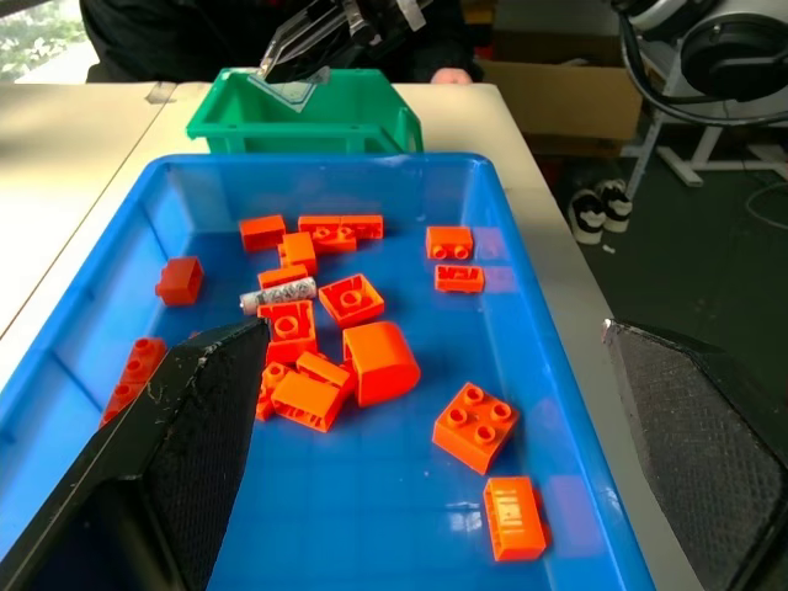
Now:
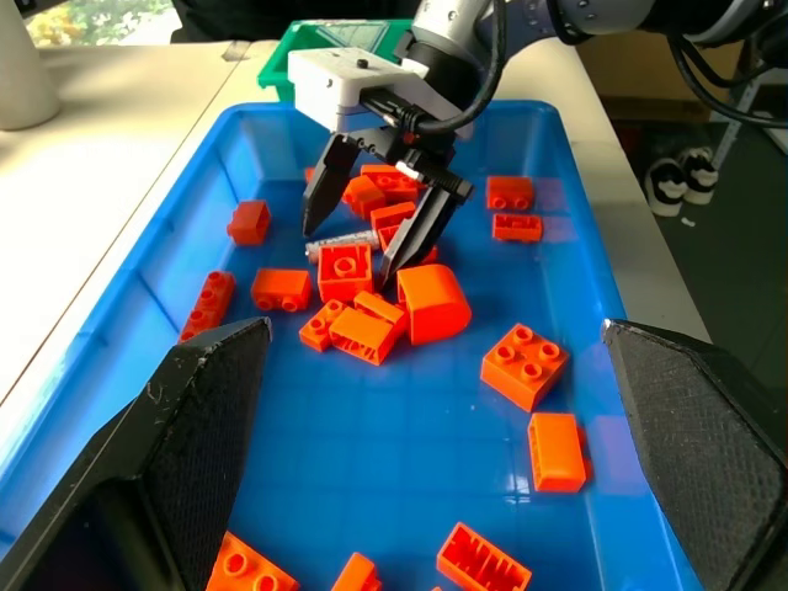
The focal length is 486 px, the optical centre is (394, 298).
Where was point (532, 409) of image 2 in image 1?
[487, 473]
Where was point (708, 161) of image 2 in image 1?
[622, 193]
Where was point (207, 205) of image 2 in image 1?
[132, 266]
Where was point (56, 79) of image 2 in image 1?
out of view
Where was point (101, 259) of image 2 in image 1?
[8, 327]
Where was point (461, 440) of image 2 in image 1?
[416, 510]
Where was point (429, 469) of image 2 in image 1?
[385, 547]
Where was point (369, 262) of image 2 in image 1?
[312, 321]
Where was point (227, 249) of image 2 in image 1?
[155, 313]
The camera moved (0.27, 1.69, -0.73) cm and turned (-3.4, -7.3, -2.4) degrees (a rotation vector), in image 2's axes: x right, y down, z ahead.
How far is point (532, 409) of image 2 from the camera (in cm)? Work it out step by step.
Match in image 1: (487, 473)
Lens distortion: small
Corrected for the turn = (487, 473) rotated by (3.4, 7.3, 2.4) degrees = (544, 451)
Disparity in y = 451 − 409 = 42 px
Pixels from centre = 451 − 298 = 153 px
Depth = (focal length × move down − pixels from centre × move ahead) / disparity = (486 × 1.69 − 153 × (-0.73)) / 42 = (821.34 − (-111.69)) / 42 = 933.03 / 42 = 22.2 cm
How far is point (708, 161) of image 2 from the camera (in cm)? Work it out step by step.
Match in image 1: (622, 193)
Lens distortion: small
Corrected for the turn = (622, 193) rotated by (3.4, 7.3, 2.4) degrees = (712, 165)
Disparity in x = 712 − 708 = 4 px, too small to triangulate
Depth by eye ≈ 137.9 cm
